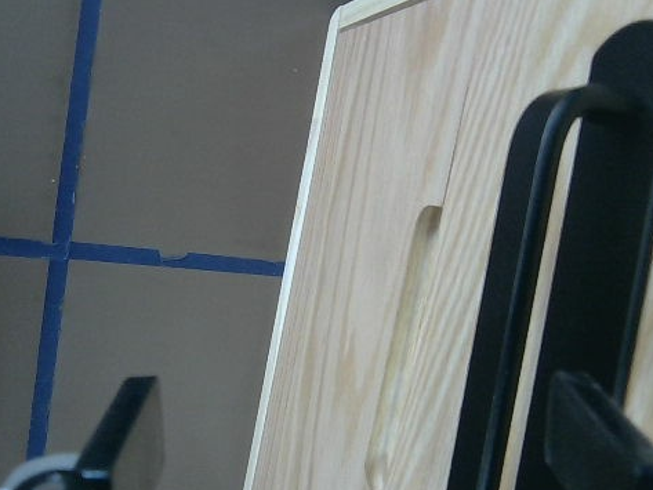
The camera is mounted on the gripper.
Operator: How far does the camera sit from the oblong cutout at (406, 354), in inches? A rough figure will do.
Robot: 10 in
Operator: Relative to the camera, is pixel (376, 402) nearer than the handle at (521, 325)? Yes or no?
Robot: no
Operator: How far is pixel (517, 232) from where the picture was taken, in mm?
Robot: 161 mm
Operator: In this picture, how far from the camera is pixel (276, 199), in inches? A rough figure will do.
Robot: 15 in
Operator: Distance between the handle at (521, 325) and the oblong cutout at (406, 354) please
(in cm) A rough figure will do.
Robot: 10 cm
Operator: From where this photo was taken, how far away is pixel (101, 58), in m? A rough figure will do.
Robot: 0.34 m
